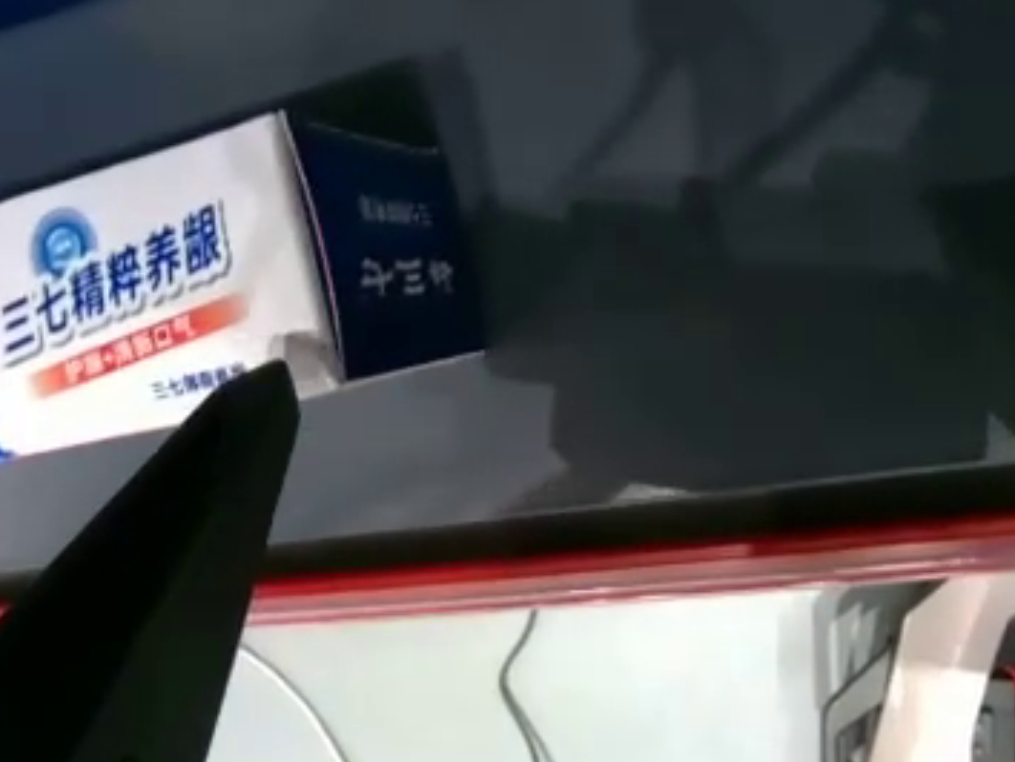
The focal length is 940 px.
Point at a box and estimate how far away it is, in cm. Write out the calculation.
Position in the image: (30, 328)
Edge pixels: (30, 194), (85, 443)
Apparent size = √((85 - 30)² + (443 - 194)²) = 255 px
Physical size ≈ 3.9 cm
Depth = focal length × physical size / apparent size = 940 × 3.9 / 255 = 14.4 cm
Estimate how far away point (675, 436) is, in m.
0.181
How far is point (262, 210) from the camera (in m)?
0.131
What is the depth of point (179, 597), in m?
0.096
